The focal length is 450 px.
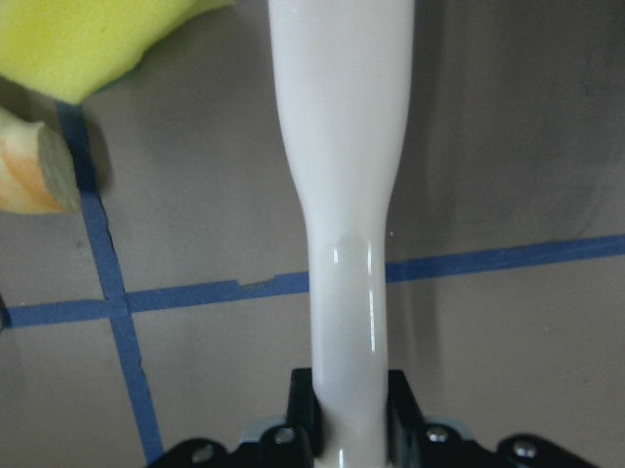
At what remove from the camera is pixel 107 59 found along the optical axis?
15.6 centimetres

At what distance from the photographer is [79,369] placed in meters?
0.211

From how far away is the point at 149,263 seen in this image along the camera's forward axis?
199 millimetres

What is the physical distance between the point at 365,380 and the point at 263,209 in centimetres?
8.9

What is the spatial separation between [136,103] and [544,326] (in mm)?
206

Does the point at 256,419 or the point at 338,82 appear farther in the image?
the point at 256,419

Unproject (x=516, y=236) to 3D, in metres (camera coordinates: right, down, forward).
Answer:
(0.088, 0.002, 0.200)

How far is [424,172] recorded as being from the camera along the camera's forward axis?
0.191 m

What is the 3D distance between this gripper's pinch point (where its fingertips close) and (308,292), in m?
0.057

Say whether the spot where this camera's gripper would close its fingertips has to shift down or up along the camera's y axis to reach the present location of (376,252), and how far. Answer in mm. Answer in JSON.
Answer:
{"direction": "up", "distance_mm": 54}

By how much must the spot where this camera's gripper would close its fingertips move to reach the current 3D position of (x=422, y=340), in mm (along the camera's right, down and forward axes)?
(38, -8, 53)

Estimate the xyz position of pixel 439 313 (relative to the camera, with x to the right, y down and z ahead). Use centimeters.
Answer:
(5.6, 3.8, 20.9)

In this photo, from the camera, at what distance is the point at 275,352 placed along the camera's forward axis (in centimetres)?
21.2

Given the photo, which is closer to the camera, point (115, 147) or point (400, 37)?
point (400, 37)

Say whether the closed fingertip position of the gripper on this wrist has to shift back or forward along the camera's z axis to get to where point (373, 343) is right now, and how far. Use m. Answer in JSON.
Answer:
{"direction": "back", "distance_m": 0.027}

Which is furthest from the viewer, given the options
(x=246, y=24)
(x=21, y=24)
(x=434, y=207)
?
(x=434, y=207)

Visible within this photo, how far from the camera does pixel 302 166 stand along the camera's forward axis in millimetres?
129

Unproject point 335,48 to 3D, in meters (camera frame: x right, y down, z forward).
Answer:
(0.005, -0.048, 0.119)

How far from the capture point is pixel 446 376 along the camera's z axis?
218mm

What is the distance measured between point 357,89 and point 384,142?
1.6cm

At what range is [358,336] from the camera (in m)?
0.131

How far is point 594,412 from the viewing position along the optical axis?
226 millimetres

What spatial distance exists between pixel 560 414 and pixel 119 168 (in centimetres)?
23.9

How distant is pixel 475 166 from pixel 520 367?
102 mm

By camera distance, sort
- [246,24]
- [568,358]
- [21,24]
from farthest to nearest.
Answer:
[568,358] > [246,24] > [21,24]

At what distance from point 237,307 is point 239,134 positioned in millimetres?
78

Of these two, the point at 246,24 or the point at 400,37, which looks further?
the point at 246,24
